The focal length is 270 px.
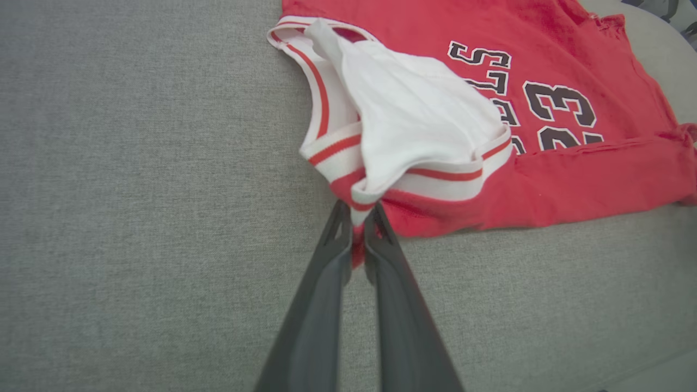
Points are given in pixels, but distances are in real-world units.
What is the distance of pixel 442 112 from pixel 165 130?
0.544ft

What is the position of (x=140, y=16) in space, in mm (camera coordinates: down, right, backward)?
(-128, -156, -191)

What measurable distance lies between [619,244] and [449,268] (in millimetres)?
164

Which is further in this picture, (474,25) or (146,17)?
(474,25)

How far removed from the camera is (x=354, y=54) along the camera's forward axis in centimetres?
12.7

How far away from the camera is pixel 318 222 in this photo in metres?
0.167

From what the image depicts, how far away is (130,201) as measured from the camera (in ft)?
0.490

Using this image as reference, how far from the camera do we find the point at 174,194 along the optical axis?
155mm

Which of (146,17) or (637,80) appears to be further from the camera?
(637,80)

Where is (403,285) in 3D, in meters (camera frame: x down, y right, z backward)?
(0.025, 0.014, -0.067)

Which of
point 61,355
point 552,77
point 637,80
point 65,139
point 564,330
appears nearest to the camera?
point 61,355

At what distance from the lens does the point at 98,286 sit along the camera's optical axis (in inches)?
5.33

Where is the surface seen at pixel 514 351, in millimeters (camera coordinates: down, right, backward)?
(113, 113, -175)

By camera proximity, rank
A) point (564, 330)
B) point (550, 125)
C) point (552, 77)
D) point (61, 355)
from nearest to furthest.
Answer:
point (61, 355)
point (564, 330)
point (550, 125)
point (552, 77)

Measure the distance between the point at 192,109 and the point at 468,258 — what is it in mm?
210

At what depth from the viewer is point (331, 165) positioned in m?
0.101

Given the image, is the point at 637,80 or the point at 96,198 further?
the point at 637,80

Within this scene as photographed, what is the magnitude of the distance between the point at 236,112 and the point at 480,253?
0.194 meters

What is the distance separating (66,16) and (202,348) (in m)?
0.254

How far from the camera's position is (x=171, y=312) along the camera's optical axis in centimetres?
13.9

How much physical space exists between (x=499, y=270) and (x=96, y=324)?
24.4cm

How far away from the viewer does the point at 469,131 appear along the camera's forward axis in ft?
0.454

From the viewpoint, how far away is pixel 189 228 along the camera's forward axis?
0.152 m
